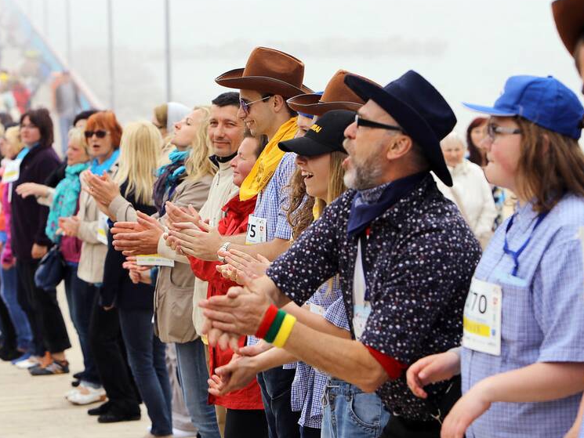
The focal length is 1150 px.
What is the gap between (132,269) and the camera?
5471 millimetres

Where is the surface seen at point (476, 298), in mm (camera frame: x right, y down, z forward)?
(402, 172, 2498)

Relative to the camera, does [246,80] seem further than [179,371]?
No

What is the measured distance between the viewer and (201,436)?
211 inches

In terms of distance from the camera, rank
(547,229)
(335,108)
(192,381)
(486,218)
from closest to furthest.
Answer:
1. (547,229)
2. (335,108)
3. (192,381)
4. (486,218)

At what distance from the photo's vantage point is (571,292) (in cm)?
234

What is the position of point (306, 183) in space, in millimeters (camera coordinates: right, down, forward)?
(46, -109, 3534)

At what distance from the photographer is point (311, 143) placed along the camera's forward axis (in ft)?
11.4

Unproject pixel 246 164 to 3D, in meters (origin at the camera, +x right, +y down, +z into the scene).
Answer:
(-0.17, -0.20, 4.24)

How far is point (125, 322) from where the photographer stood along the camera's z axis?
6153 mm

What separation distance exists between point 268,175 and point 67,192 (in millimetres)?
3312

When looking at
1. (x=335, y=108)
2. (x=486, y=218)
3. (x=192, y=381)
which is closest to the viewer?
(x=335, y=108)

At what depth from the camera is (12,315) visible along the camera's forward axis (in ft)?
29.5

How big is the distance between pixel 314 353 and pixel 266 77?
6.32 ft

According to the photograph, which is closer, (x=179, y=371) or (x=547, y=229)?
(x=547, y=229)

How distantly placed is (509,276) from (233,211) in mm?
2016

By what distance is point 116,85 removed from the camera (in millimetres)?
64107

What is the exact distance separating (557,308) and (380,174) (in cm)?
66

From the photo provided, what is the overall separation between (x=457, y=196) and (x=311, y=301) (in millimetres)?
4491

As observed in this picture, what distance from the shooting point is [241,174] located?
14.1 ft

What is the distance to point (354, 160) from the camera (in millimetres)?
2872

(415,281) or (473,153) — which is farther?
(473,153)

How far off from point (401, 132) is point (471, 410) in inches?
31.1
